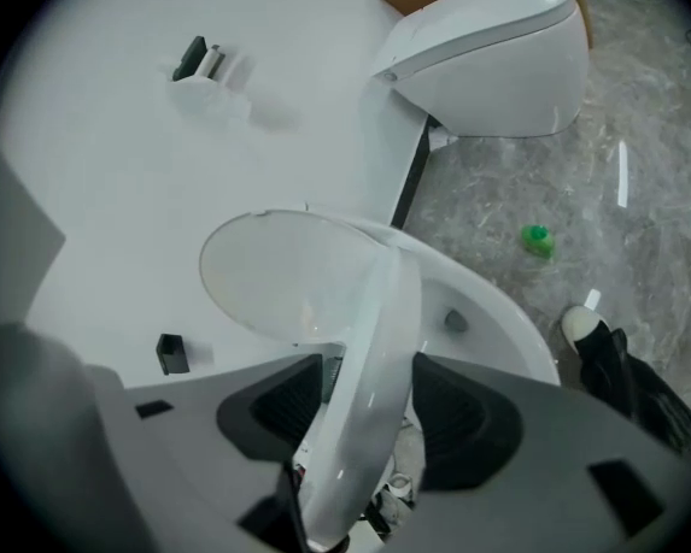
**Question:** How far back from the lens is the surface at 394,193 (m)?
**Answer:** About 0.859 m

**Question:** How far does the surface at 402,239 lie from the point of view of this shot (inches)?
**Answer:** About 17.3 in

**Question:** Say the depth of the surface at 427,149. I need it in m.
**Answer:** About 0.818 m

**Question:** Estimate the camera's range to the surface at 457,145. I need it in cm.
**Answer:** About 67.3 cm

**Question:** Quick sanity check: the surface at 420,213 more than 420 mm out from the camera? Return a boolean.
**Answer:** True

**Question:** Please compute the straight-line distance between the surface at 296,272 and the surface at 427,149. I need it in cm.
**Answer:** About 97.6 cm

